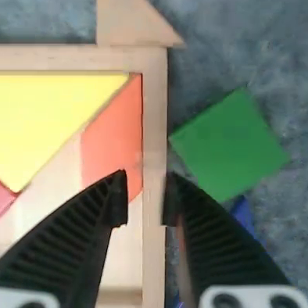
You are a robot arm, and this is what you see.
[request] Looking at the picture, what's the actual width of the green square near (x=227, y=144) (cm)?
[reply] ~3.7 centimetres.
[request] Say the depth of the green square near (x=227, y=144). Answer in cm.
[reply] ~14.3 centimetres.
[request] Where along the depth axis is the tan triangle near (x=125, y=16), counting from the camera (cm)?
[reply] ~14.2 centimetres.
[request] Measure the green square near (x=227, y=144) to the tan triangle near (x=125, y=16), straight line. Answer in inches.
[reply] ~2.6 inches.
